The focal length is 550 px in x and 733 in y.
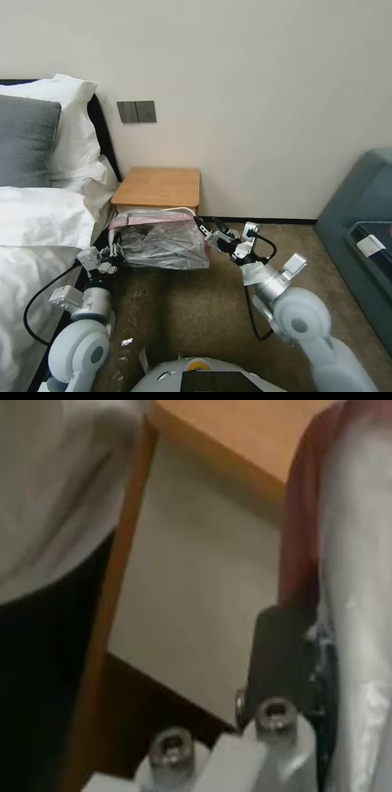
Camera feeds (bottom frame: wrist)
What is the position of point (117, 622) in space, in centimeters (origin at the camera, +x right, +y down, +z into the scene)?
(-5.8, 1.5, 45.1)

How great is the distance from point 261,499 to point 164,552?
8.2cm

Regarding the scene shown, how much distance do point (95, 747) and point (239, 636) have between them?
0.168 m

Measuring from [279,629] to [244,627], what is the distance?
0.989 feet

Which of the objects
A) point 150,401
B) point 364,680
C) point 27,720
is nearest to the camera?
point 364,680

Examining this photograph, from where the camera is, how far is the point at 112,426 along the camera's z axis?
493mm

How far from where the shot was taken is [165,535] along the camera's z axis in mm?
417

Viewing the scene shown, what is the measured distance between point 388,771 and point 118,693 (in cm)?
45.8

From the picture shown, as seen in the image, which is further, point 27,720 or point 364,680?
point 27,720

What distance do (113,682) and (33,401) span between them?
30.5 cm

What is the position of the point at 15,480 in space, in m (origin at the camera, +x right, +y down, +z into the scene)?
(-0.076, -0.038, 0.256)

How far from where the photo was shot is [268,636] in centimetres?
12.2

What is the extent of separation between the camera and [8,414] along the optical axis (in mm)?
228

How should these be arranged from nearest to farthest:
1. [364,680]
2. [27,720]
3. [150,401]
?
[364,680]
[150,401]
[27,720]

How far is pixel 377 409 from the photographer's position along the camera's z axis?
0.115 metres

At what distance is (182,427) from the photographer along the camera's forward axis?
1.238ft

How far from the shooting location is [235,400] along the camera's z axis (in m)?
0.447

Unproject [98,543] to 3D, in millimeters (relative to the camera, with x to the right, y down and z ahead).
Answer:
(-83, -35, 514)

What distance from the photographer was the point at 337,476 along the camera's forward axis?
0.115 metres

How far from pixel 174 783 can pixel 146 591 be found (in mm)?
339

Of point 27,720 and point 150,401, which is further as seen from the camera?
point 27,720

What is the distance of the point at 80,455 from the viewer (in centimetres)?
45.9
